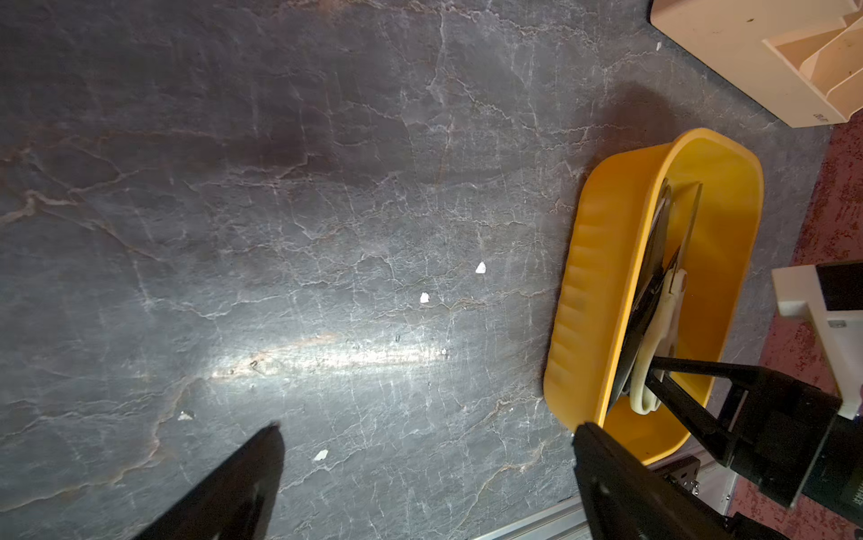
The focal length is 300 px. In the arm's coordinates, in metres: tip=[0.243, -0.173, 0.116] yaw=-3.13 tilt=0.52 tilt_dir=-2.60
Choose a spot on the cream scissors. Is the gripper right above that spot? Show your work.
Cream scissors: pixel (663, 327)
Where the gripper would land: (352, 321)
Gap right in the picture ≈ 0.253 m
Gap up in the picture ≈ -0.033 m
Picture right, in the arm's axes = (cos(yaw), sin(yaw)) = (cos(-3.13), sin(-3.13)) = (-1.000, -0.012)
Picture up, in the arm's axes = (-sin(yaw), cos(yaw)) = (0.012, -1.000)
Move = gap right × picture right + gap up × picture up = 0.253 × (-1.000, -0.012) + (-0.033) × (0.012, -1.000) = (-0.253, 0.030) m
New position = tip + move = (0.243, -0.173) + (-0.253, 0.030) = (-0.010, -0.143) m
Distance to move = √((-0.253)² + 0.030²) = 0.255 m
Lined up (within 0.02 m)? 0.255 ≥ 0.02, so no
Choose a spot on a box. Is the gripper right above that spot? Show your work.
Box: pixel (588, 280)
Where the gripper would land: (352, 321)
Gap right in the picture ≈ 0.170 m
Gap up in the picture ≈ 0.012 m
Picture right, in the arm's axes = (cos(yaw), sin(yaw)) = (cos(-3.13), sin(-3.13)) = (-1.000, -0.012)
Picture up, in the arm's axes = (-sin(yaw), cos(yaw)) = (0.012, -1.000)
Move = gap right × picture right + gap up × picture up = 0.170 × (-1.000, -0.012) + 0.012 × (0.012, -1.000) = (-0.170, -0.014) m
New position = tip + move = (0.243, -0.173) + (-0.170, -0.014) = (0.073, -0.187) m
Distance to move = √((-0.170)² + (-0.014)²) = 0.171 m
Lined up (within 0.02 m)? 0.171 ≥ 0.02, so no
